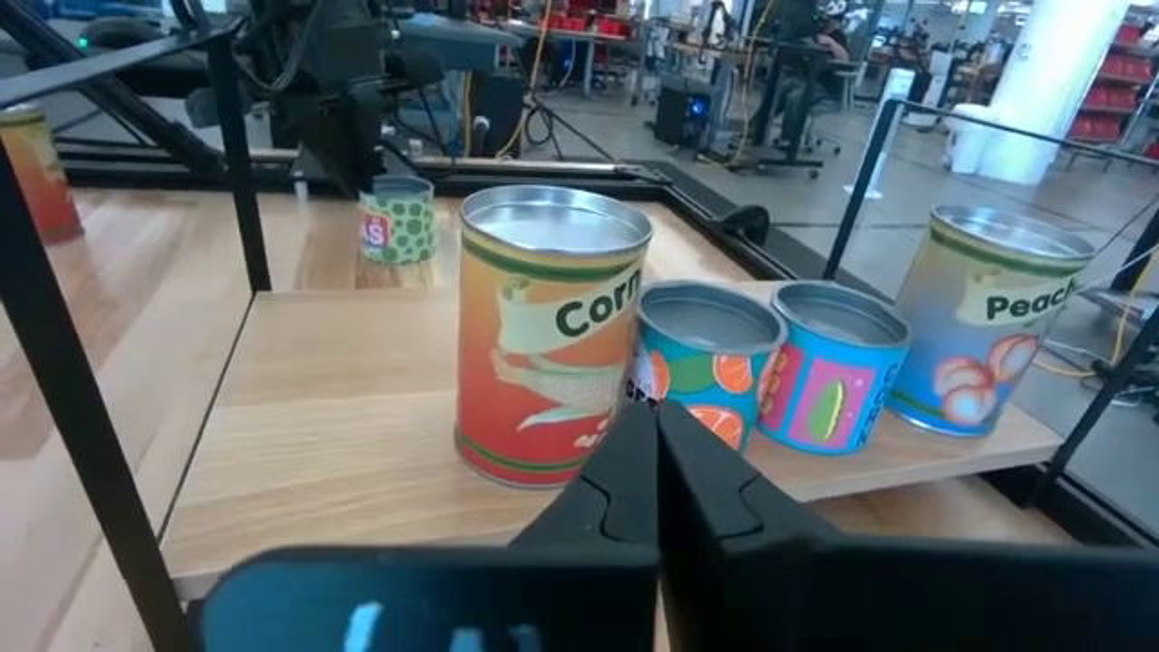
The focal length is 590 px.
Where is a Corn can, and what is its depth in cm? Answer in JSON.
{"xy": [549, 335], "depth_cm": 19.7}
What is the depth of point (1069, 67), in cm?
412.9
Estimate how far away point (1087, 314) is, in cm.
306.5
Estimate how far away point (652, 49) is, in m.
5.455
